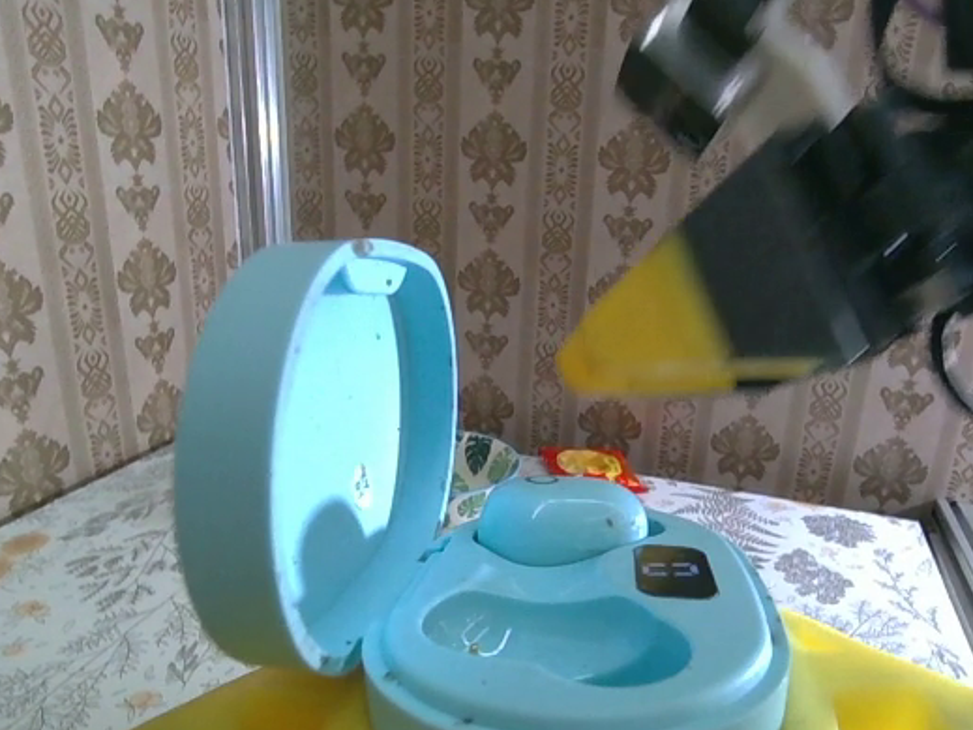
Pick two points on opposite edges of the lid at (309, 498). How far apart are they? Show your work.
Physical size ≈ 3.6 cm
Endpoints: (294, 666), (333, 242)
Apparent size = √((333 - 294)² + (666 - 242)²) = 426 px
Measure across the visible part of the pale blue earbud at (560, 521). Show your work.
Physical size ≈ 2.0 cm
Endpoints: (480, 521), (647, 521)
Apparent size = 647 - 480 = 167 px
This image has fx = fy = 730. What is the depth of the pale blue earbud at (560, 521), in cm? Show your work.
Depth = focal length × physical size / apparent size = 730 × 2.0 / 167 = 8.7 cm
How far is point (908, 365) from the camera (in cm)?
67.9
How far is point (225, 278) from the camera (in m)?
0.777
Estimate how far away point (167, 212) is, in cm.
68.8
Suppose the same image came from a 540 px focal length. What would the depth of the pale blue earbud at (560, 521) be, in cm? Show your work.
Depth = focal length × physical size / apparent size = 540 × 2.0 / 167 = 6.5 cm
